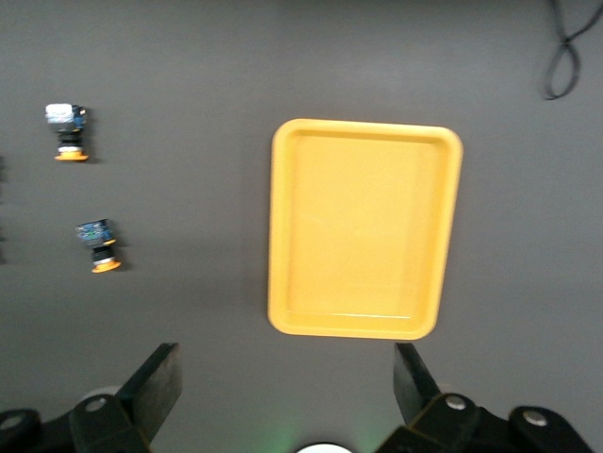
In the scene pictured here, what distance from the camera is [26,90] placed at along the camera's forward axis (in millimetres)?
527

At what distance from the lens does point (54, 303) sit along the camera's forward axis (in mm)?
611

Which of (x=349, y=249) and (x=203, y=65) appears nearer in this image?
(x=203, y=65)

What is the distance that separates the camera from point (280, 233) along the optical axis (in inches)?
21.70

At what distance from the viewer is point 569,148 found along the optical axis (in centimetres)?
53.6

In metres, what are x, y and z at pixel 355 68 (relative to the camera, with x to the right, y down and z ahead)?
(0.073, -0.225, 0.512)

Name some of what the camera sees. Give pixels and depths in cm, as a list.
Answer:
- yellow tray [362, 227]: 56.9 cm

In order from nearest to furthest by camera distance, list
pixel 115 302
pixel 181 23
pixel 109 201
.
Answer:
pixel 181 23 → pixel 109 201 → pixel 115 302

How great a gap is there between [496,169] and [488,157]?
2.3cm

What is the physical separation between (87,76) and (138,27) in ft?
0.34

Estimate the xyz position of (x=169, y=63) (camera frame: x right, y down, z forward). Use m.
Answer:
(-0.192, -0.233, 0.514)

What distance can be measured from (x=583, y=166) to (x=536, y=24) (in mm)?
218

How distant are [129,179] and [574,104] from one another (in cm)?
66.7

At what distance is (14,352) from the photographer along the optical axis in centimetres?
63.5

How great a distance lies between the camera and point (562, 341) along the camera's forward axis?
2.023 feet

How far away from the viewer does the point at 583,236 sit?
56.9 centimetres

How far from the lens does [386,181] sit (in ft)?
1.80

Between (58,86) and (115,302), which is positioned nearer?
(58,86)
